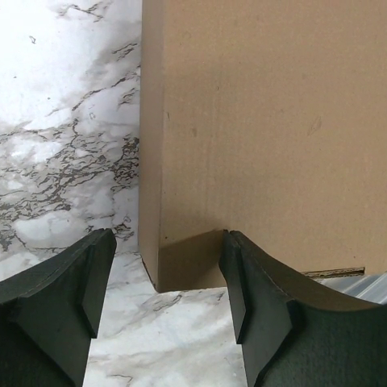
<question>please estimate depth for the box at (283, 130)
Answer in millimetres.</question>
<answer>150 millimetres</answer>
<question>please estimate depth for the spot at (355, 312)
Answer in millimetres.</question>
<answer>43 millimetres</answer>
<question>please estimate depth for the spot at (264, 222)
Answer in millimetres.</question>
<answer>155 millimetres</answer>
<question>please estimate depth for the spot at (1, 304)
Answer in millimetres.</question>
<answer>60 millimetres</answer>
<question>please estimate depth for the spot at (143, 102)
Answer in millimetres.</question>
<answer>178 millimetres</answer>
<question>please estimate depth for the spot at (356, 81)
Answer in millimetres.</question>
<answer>157 millimetres</answer>
